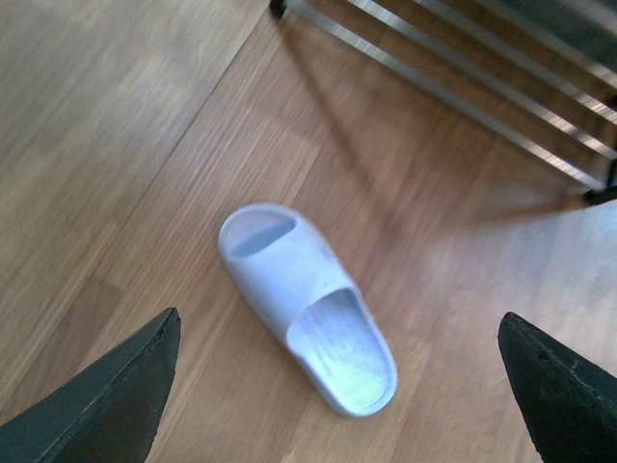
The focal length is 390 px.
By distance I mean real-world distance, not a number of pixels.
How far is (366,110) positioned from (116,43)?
0.971ft

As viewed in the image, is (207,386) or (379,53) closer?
(207,386)

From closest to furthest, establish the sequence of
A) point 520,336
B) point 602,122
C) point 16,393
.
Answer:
point 520,336 < point 16,393 < point 602,122

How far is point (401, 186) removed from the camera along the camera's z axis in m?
0.460

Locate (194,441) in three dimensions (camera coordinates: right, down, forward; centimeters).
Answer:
(-10.6, 19.0, 35.1)

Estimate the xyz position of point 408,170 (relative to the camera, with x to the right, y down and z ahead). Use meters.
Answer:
(0.121, -0.080, 0.467)

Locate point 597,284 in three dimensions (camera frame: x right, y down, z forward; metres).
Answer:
(0.374, 0.063, 0.493)

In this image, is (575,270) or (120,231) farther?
(575,270)

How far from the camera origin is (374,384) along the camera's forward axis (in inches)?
14.90

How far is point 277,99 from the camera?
0.449 meters

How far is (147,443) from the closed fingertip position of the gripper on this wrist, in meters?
0.052

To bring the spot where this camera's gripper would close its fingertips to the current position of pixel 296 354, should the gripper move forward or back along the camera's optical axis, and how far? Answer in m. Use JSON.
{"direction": "forward", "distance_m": 0.258}

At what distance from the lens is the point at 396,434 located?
1.287ft

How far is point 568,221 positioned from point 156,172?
0.516 m

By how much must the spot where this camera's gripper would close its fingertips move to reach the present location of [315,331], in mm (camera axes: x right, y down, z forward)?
(-1, 72, 279)

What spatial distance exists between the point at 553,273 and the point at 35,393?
0.577m

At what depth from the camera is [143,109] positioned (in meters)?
0.412

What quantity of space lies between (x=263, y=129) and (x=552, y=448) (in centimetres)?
40.6

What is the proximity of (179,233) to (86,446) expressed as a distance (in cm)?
34.1

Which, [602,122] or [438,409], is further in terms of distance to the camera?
[602,122]

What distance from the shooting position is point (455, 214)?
46.9cm

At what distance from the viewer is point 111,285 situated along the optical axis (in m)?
0.365

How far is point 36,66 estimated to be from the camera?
0.398 m

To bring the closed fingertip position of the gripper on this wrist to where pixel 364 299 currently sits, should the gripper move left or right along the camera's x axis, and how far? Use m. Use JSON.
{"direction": "right", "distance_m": 0.053}

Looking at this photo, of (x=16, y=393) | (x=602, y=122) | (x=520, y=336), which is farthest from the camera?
(x=602, y=122)

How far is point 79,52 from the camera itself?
0.411 m

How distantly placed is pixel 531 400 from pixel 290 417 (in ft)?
1.073
